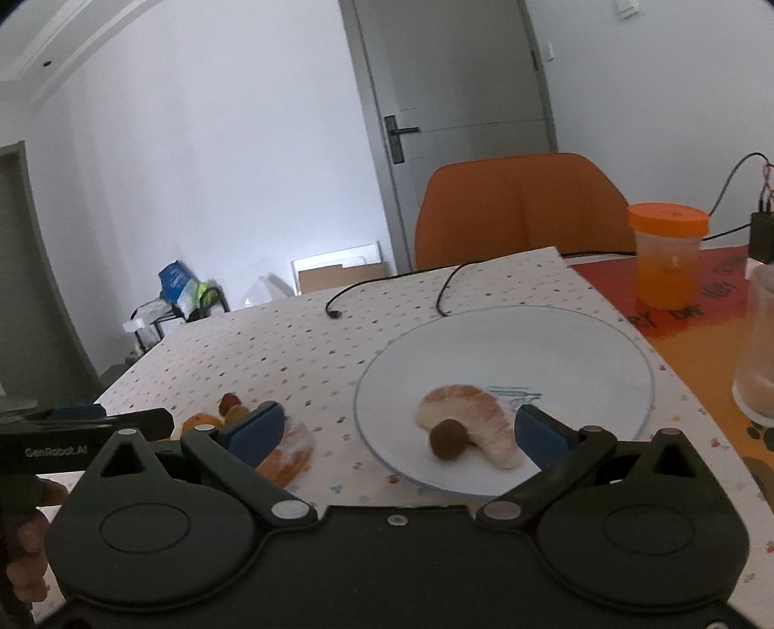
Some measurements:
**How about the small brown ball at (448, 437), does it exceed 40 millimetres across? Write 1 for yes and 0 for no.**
0

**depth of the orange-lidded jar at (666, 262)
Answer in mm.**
303 millimetres

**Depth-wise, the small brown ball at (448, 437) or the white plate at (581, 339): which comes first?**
the small brown ball

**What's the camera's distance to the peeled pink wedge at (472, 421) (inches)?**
8.8 inches

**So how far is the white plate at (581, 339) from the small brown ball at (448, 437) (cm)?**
14.2 centimetres

